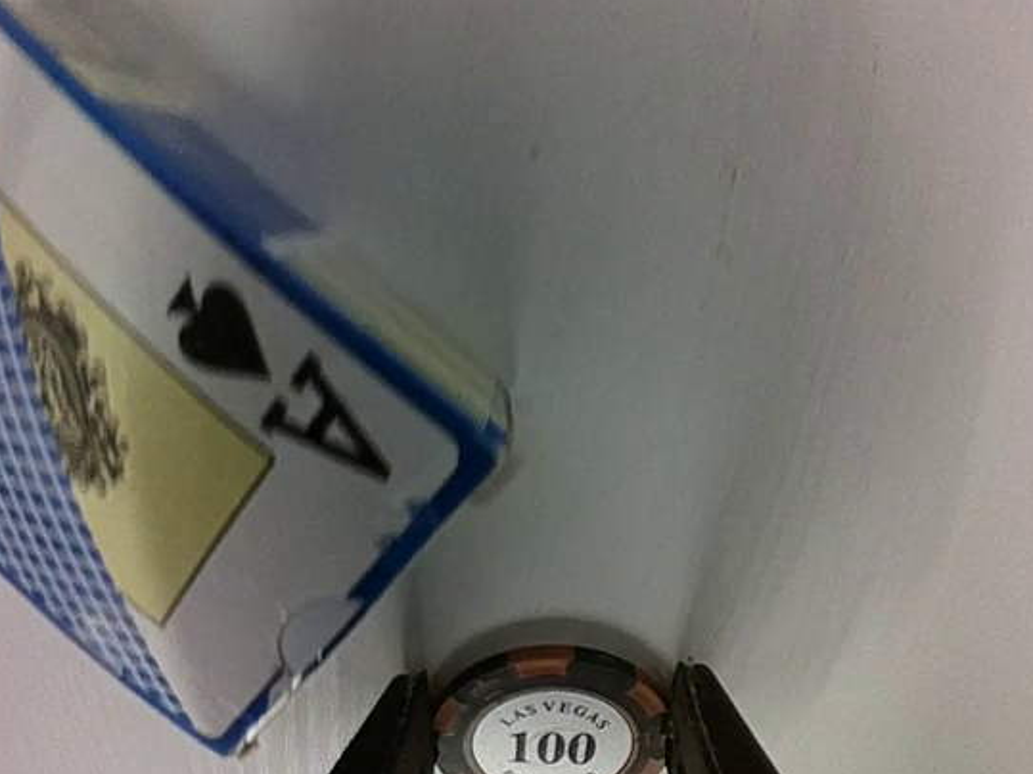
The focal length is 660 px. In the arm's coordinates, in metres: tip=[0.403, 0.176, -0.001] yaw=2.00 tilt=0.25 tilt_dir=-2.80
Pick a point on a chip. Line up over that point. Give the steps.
Chip: pixel (550, 730)
Where the gripper would land: (547, 705)
Error right in the image ≈ 0.000 m
Error up in the image ≈ -0.002 m
Image right, in the arm's axes = (cos(yaw), sin(yaw)) = (cos(2.00), sin(2.00)) = (-0.416, 0.909)
Image up, in the arm's axes = (-sin(yaw), cos(yaw)) = (-0.909, -0.416)
Move = error right · image right + error up · image up = 0.000 · (-0.416, 0.909) + (-0.002) · (-0.909, -0.416) = (0.002, 0.001) m
New position = tip + move = (0.403, 0.176) + (0.002, 0.001) = (0.405, 0.177) m
Length of the move = √(0.002² + 0.001²) = 0.002 m
Lined up before moving (within 0.02 m)? 0.002 < 0.02, so yes
